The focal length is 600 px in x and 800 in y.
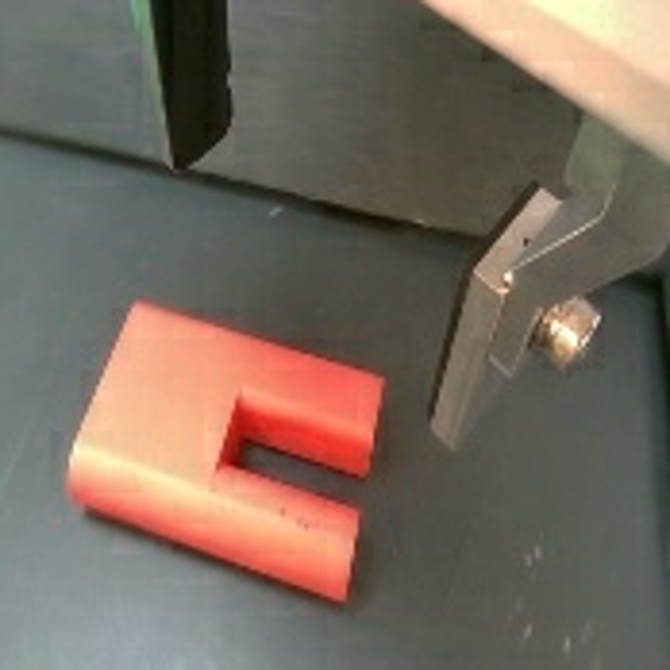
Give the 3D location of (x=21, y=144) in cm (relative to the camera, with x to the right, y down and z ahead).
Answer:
(-16.6, -7.6, 30.7)

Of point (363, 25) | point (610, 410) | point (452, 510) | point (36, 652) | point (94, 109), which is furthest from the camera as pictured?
point (94, 109)

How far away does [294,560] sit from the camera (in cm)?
19.3

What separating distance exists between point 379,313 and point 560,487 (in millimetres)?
90

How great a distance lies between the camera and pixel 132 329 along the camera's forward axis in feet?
0.742

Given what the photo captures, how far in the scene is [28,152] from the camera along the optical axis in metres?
0.305

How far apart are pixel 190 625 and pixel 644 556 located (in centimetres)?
16.4

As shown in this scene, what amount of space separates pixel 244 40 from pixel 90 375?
0.136 meters

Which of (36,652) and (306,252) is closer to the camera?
(36,652)

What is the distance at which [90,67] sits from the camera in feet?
0.964

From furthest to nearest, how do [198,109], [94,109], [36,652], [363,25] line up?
[94,109] > [363,25] > [36,652] > [198,109]

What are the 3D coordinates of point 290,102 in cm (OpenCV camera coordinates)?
(-2.1, -8.2, 28.4)

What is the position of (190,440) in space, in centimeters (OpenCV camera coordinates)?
(-5.0, 2.8, 20.5)

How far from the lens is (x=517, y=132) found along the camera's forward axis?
0.275 meters

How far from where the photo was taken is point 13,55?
298 millimetres

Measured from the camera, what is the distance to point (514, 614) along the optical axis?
0.689 feet

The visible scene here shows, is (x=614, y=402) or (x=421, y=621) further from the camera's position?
(x=614, y=402)

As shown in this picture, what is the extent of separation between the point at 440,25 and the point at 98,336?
18.2cm

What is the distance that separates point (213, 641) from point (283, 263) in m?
0.132

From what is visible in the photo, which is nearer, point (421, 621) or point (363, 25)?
point (421, 621)

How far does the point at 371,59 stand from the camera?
0.911 ft

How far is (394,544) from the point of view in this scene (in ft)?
0.718

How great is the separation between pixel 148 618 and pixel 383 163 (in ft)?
0.587
